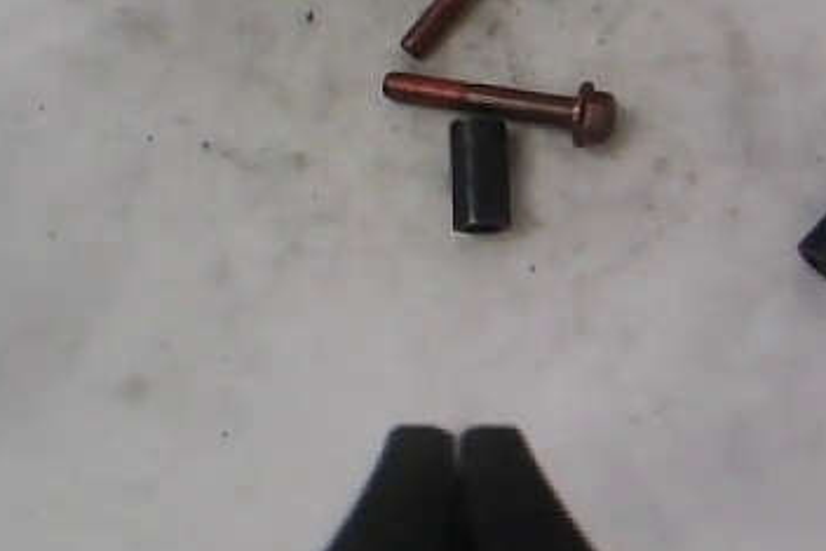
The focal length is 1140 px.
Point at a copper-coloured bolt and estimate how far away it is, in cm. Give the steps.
Pixel: (587, 113)
Edges: (408, 104), (616, 115)
Size in pixels = √((616 − 408)² + (115 − 104)²) = 208 px
Physical size ≈ 6.8 cm
Depth = focal length × physical size ÷ size in pixels = 1140 × 6.8 ÷ 208 = 37.3 cm
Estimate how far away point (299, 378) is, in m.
0.36
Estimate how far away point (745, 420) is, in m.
0.33
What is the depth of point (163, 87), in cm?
38.7
